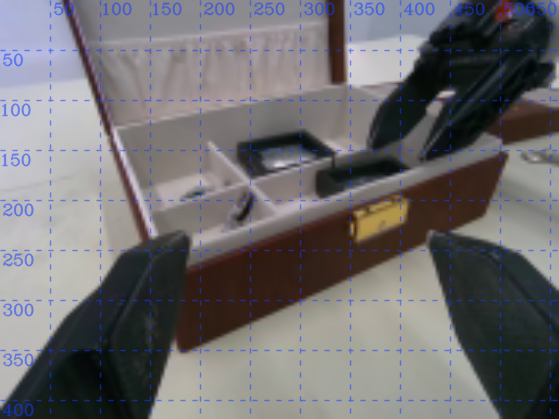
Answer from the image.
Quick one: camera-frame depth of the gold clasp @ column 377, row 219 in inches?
7.0 in
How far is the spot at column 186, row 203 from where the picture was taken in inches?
8.5 in
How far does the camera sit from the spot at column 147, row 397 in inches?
2.7 in
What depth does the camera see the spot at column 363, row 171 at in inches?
10.6 in
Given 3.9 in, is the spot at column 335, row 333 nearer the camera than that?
No
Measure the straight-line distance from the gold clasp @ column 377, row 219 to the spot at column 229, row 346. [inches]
3.9 in
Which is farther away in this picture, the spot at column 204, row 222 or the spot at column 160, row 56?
The spot at column 160, row 56
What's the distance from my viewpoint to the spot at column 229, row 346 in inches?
6.6 in
